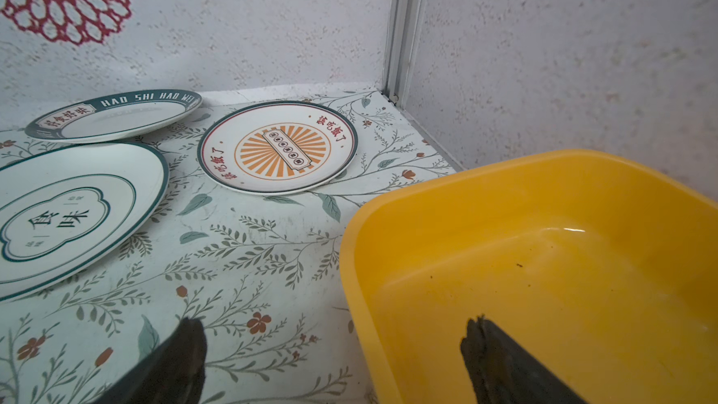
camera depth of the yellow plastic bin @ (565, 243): 228 millimetres
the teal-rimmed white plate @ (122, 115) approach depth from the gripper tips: 311 millimetres
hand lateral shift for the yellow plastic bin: Right 189 millimetres
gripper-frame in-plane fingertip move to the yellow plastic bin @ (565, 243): Right 189 millimetres / down 59 millimetres
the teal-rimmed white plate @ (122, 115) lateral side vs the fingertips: Left
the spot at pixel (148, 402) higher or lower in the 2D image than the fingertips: Lower
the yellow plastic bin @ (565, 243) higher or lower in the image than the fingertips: Higher
